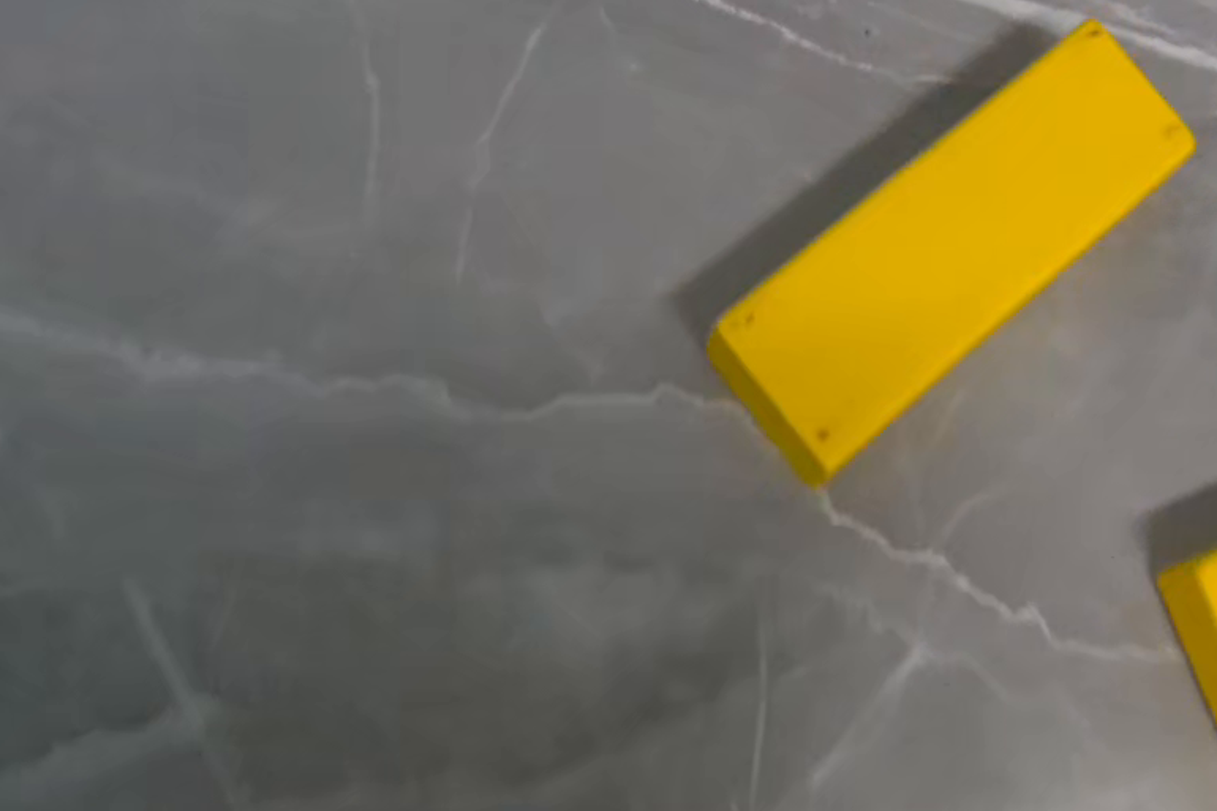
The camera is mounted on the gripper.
the yellow block near (968,233) depth estimate (cm) = 18
longest side of the yellow block near (968,233) (cm) = 9
grip width for the yellow block near (968,233) (cm) = 3
